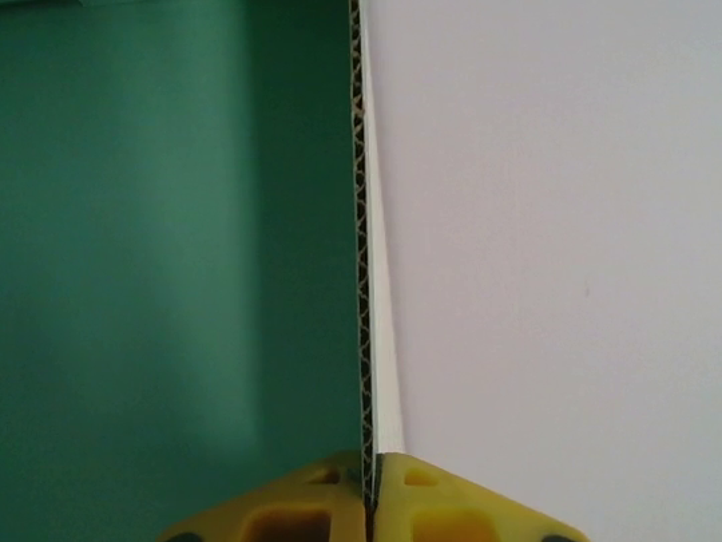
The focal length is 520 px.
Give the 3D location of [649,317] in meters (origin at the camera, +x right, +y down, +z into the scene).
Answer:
(0.233, 0.038, 0.413)

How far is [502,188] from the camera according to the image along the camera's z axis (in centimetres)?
44.0

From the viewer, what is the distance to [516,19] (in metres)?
0.412

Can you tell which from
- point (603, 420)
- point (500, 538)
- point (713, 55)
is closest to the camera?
point (500, 538)

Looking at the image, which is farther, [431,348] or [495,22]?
[431,348]

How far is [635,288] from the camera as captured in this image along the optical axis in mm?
415

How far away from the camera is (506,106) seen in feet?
1.399

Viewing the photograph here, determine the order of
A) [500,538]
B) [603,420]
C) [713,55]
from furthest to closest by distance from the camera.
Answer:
[603,420]
[713,55]
[500,538]

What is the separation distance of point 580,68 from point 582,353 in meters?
0.230

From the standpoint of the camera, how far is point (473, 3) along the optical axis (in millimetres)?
420

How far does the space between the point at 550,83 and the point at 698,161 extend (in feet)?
0.410

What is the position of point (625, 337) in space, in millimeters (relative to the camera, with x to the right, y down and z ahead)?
(217, 55, 421)

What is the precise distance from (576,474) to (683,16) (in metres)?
0.371

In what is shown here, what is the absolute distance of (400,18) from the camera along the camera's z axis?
0.441 metres

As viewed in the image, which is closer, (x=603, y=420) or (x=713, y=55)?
(x=713, y=55)

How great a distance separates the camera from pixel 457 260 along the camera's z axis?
464mm

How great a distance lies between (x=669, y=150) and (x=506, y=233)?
0.136 metres

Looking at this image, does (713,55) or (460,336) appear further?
(460,336)

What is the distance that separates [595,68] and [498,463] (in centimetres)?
34.5

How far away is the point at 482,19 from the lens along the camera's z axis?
16.53 inches

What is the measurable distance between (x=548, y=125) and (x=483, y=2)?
11.1cm

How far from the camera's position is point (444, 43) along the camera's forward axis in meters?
0.433

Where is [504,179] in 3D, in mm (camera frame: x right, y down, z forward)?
(121, -76, 438)
